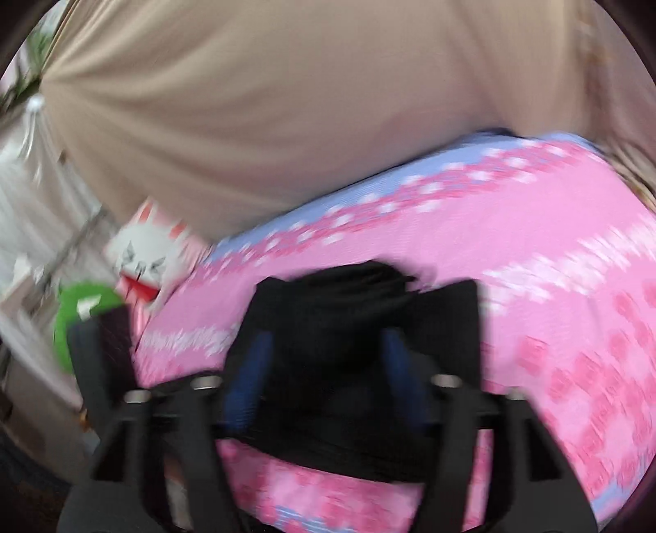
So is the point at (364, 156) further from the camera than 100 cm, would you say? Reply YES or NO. NO
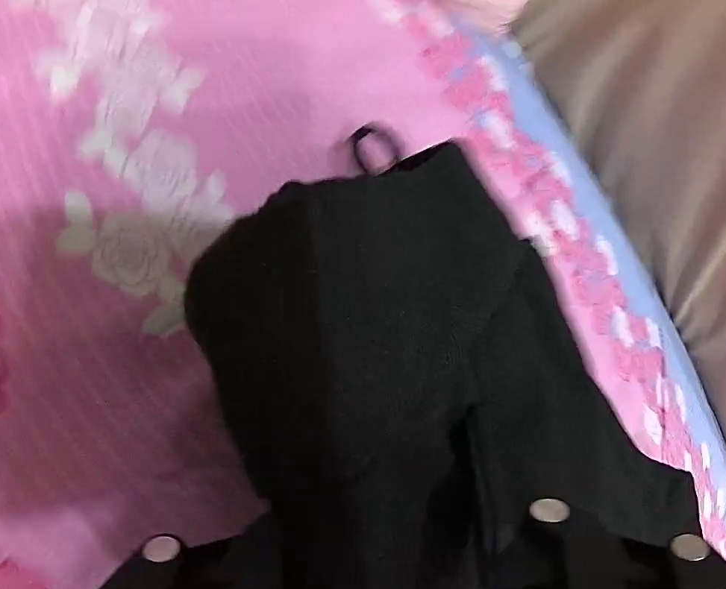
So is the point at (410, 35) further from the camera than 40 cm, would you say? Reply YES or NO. NO
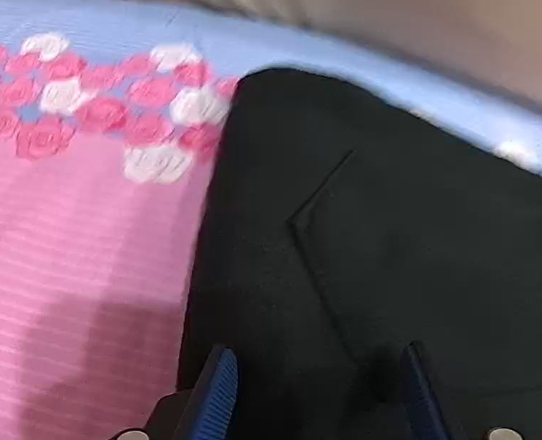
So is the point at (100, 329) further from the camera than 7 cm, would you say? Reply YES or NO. YES
